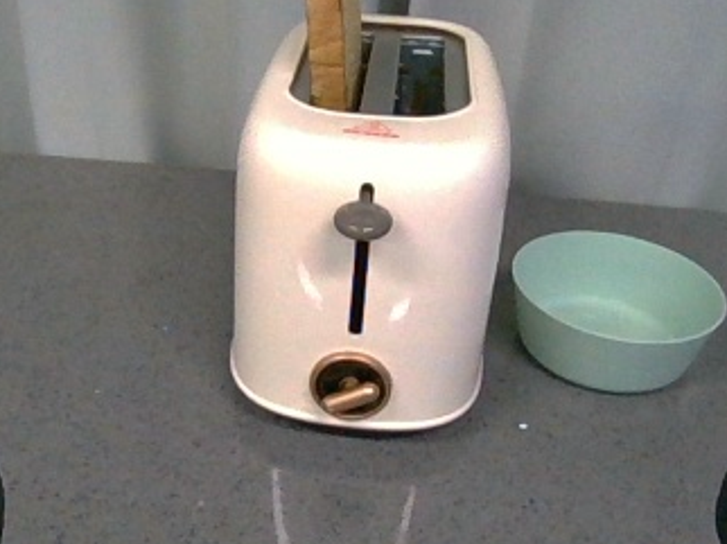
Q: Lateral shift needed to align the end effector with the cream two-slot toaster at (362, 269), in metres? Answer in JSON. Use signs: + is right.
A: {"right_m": 0.031}
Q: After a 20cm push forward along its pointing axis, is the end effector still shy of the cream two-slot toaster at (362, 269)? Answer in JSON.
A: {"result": true}
